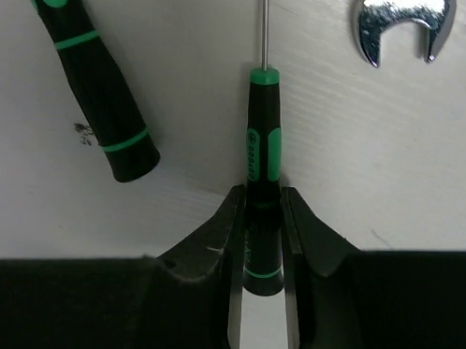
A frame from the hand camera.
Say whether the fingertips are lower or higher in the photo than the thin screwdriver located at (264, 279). Higher.
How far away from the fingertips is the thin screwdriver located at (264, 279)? 33 millimetres.
